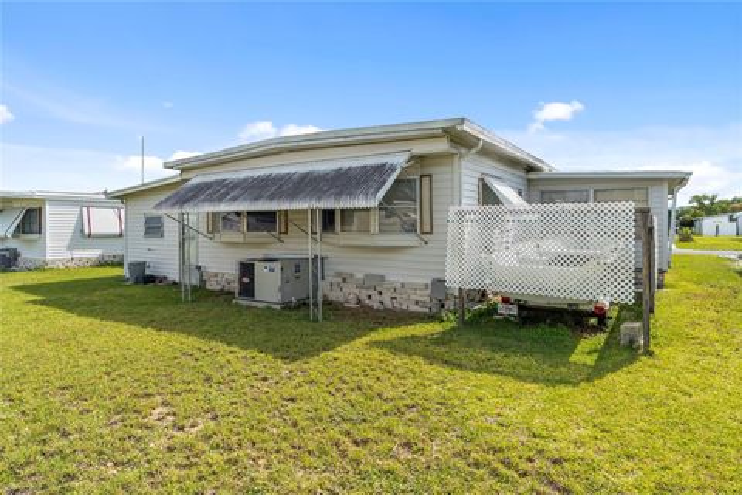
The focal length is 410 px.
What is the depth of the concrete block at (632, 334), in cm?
523.4
